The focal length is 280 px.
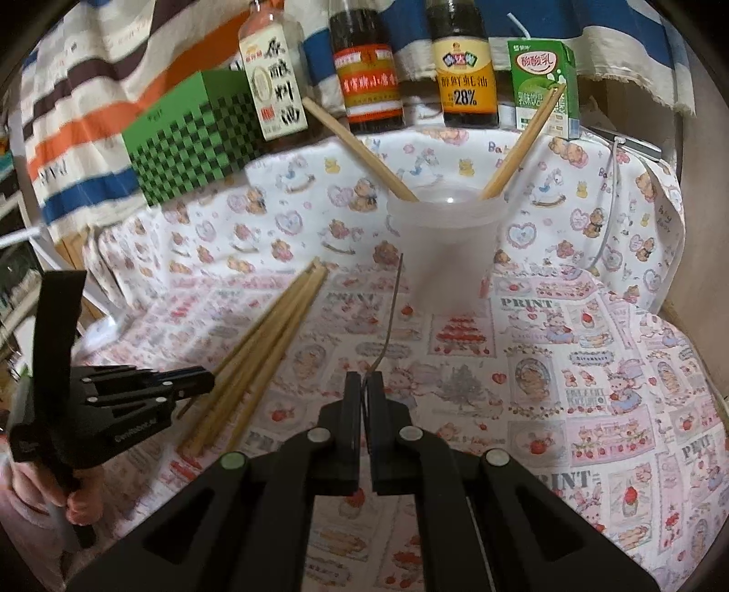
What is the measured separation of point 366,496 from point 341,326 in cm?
15.0

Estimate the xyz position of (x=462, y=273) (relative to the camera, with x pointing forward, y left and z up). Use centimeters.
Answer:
(20.5, -7.7, 2.7)

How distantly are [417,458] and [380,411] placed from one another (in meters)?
0.03

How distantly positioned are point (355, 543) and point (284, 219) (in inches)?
12.44

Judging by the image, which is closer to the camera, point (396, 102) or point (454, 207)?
point (454, 207)

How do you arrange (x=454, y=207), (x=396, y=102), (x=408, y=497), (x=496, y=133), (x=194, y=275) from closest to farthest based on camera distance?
(x=408, y=497) → (x=454, y=207) → (x=496, y=133) → (x=396, y=102) → (x=194, y=275)

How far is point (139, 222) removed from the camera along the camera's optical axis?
0.34 metres

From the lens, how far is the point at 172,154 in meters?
0.24

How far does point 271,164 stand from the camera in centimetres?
26.3

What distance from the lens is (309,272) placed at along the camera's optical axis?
33.2cm

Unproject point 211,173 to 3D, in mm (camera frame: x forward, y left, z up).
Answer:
(255, 171, 151)

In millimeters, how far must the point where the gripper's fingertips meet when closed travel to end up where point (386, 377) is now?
72

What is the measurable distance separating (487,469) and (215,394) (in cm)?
21.5

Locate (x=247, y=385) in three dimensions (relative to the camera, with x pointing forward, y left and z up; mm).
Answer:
(208, 95, -64)

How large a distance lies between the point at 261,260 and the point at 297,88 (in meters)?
0.23

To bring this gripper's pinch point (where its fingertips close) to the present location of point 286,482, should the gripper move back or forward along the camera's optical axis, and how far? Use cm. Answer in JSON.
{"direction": "back", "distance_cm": 7.2}

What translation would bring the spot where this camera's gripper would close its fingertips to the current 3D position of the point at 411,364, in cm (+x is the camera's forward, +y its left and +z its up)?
(7.3, -3.5, -0.6)

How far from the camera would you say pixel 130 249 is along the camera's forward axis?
0.39 meters

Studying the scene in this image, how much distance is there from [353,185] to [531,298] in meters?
0.21

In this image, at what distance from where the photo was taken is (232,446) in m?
0.17

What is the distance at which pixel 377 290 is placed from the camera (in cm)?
28.4

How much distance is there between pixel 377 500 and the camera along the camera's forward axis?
128 mm

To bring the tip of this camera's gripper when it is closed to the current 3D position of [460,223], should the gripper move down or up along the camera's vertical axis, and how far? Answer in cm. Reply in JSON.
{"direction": "up", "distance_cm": 9.2}

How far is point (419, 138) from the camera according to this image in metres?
0.22

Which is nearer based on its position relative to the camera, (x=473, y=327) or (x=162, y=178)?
(x=473, y=327)

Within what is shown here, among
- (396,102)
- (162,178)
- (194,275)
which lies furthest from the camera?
(194,275)

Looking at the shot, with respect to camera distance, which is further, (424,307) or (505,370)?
(424,307)
